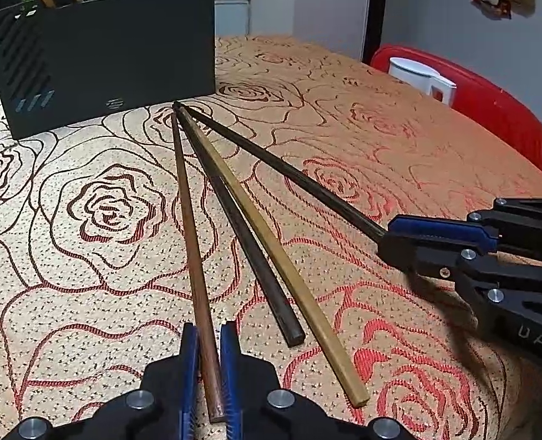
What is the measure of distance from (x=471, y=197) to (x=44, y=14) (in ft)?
1.22

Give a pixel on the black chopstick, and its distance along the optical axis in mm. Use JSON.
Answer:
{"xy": [288, 172], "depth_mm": 222}

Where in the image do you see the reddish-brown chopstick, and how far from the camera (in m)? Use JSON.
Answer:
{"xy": [188, 227], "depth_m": 0.175}

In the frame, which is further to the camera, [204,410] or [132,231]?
[132,231]

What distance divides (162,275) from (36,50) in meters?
0.23

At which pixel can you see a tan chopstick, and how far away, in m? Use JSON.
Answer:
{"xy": [290, 275], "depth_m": 0.156}

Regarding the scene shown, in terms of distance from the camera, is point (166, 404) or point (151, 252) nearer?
point (166, 404)

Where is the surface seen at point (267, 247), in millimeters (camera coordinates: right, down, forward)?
(-2, 14, 168)

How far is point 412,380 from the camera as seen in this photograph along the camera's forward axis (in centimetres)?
12.1

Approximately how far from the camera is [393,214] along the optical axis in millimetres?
206

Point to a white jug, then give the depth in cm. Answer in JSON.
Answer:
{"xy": [421, 77], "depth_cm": 71.6}

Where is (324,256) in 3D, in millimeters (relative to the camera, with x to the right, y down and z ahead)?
(27, 18, 171)

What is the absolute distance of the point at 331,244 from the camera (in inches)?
6.99

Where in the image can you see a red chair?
[499,105]

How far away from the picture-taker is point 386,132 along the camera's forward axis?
30.6 cm

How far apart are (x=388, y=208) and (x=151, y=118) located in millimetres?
209

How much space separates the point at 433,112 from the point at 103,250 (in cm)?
40.3

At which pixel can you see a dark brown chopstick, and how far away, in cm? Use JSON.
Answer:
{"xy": [242, 238], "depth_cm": 16.9}

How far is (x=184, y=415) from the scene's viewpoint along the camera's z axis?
0.07 meters

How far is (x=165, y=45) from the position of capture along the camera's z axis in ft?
0.91

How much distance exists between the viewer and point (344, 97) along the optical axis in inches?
14.47

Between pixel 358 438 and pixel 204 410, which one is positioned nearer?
pixel 358 438

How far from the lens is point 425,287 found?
162mm
